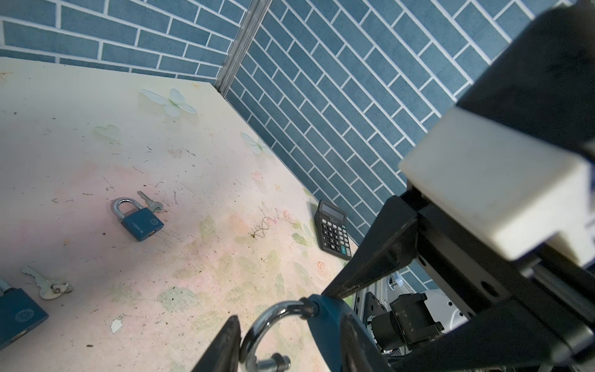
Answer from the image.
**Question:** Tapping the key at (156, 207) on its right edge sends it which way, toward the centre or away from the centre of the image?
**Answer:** Away from the centre

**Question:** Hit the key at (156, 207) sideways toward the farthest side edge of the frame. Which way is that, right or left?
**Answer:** Right

